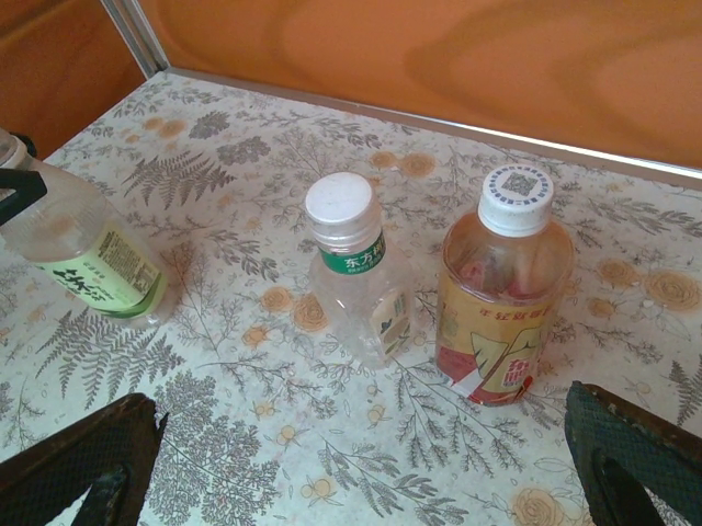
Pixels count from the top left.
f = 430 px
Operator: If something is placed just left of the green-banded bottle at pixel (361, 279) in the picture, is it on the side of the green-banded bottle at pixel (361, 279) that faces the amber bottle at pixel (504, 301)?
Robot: No
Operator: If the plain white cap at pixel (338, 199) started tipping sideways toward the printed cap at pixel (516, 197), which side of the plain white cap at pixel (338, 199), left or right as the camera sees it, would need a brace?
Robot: Right
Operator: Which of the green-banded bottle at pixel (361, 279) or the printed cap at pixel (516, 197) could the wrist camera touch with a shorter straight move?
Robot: The printed cap
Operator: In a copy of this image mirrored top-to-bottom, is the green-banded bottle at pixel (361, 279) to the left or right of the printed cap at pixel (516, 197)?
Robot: Left
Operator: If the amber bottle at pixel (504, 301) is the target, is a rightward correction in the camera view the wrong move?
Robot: No
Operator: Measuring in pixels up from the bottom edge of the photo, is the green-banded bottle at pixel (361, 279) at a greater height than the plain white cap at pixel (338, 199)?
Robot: No
